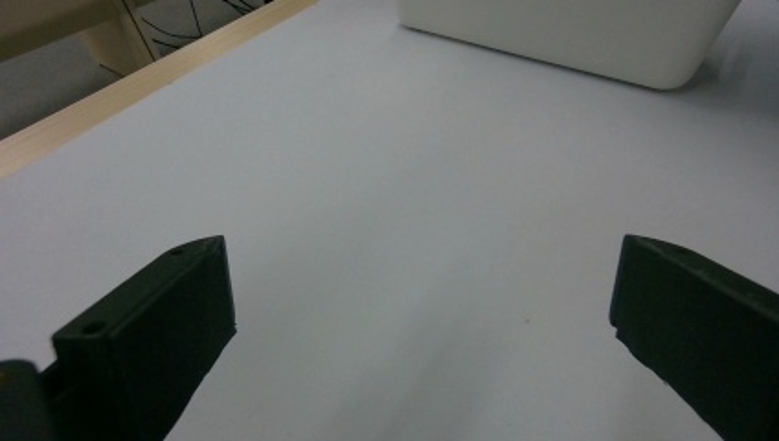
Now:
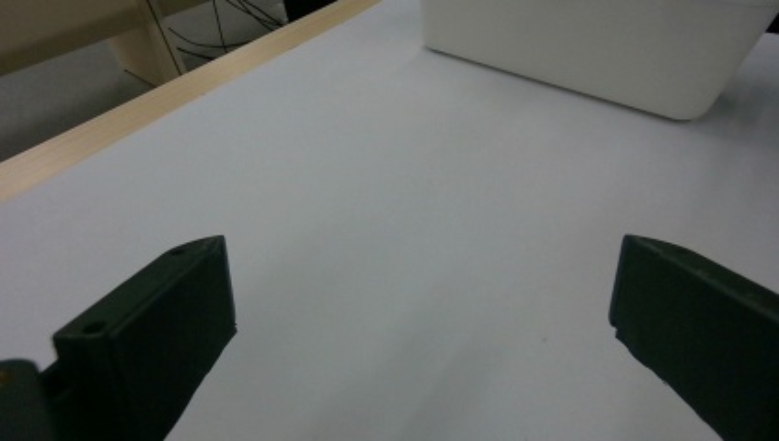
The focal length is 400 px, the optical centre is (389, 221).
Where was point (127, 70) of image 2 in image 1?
[102, 65]
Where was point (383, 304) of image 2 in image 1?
[362, 291]
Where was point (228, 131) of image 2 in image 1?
[198, 119]
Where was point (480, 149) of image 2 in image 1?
[460, 128]
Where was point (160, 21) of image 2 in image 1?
[133, 11]
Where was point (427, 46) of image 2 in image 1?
[402, 24]
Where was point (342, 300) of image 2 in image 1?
[319, 289]
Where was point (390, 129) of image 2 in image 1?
[367, 111]
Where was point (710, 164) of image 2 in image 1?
[694, 134]
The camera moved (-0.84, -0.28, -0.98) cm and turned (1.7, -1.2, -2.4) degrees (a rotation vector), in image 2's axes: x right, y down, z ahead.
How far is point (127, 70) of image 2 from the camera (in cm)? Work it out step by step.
Same point in image 1: (102, 65)
Lens distortion: small
Without the rotation = (102, 65) rotated by (-1.7, 1.2, 2.4) degrees = (124, 69)
Parallax in x = 124 - 127 = -3 px, too small to triangulate
Depth: about 182.6 cm
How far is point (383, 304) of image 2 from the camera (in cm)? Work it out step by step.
Same point in image 1: (362, 291)
Lens distortion: small
Without the rotation = (362, 291) rotated by (-1.7, 1.2, 2.4) degrees = (367, 302)
Parallax in x = 367 - 383 = -16 px
Pixels from centre = 367 - 389 = -22 px
Depth = (focal length * move right - pixels from centre * move ahead) / parallax = (400 * (-0.84) - (-22) * (-0.98)) / (-16) = (-336 - 21.56) / (-16) = -357.56 / (-16) = 22.3 cm
